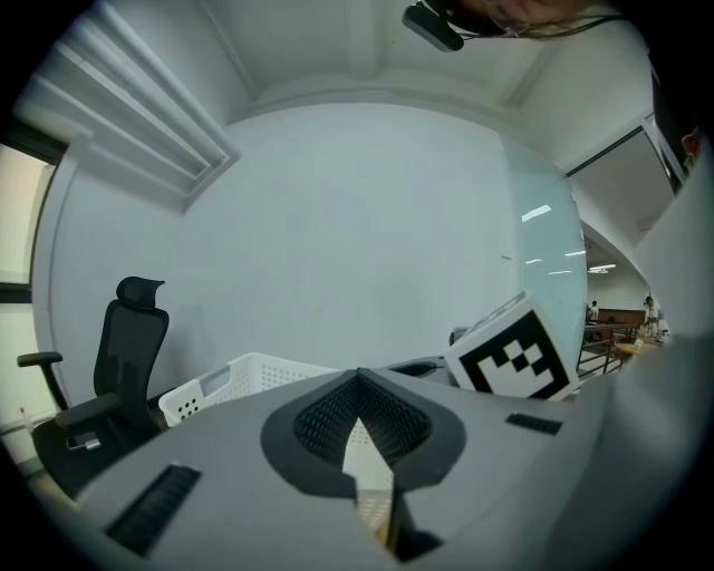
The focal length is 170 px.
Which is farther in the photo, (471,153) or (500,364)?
(471,153)

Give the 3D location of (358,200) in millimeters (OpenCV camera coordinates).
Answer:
(2, -468, 865)

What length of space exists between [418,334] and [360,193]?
2.702 ft

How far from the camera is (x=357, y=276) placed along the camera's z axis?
84.7 centimetres

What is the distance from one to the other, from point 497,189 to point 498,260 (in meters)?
0.510

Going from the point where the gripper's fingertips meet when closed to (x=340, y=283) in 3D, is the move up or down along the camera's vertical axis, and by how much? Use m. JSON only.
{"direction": "up", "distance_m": 0.060}

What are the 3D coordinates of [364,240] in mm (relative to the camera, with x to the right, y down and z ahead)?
(31, -233, 855)

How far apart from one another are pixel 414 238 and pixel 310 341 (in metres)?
0.773

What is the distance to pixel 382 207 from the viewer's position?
0.860 m

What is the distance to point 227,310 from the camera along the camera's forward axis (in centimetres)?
85.0

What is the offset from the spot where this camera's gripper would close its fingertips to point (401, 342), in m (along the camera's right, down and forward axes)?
(0.212, 0.246, 0.718)

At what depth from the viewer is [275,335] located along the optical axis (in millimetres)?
840

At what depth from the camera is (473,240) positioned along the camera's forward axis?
84.3 cm

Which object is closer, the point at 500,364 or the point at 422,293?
the point at 500,364

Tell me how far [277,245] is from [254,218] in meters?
0.252

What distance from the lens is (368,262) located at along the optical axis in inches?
33.43

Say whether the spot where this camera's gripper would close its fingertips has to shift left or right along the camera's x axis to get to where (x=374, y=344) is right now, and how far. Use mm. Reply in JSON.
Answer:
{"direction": "right", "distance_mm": 74}

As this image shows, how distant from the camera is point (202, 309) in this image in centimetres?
85.2

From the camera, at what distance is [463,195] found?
0.854 metres

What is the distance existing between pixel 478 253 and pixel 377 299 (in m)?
0.642

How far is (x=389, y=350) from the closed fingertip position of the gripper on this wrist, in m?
0.788

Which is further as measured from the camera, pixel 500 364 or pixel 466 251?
pixel 466 251

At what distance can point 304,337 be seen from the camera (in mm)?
837

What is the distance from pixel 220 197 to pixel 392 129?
49.64 inches

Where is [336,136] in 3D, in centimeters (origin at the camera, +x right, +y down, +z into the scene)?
(-14.5, -98.1, 89.1)
